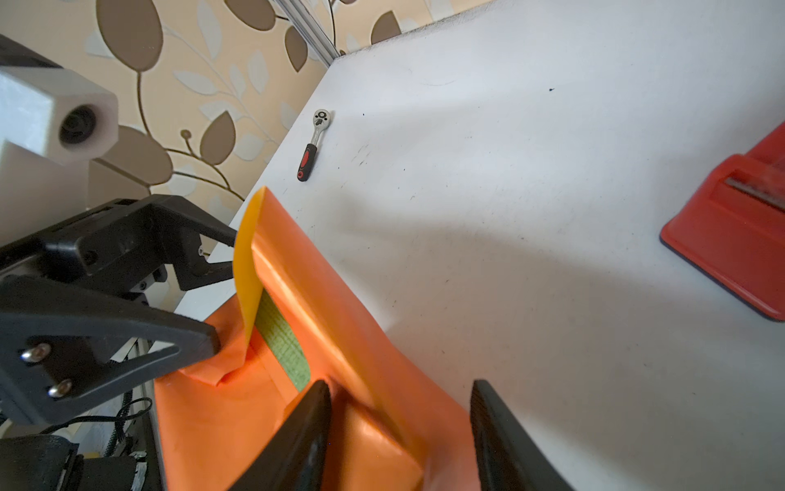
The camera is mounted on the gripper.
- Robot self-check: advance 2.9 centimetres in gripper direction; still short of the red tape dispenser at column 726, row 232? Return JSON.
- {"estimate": true}
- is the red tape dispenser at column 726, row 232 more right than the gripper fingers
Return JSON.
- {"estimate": true}
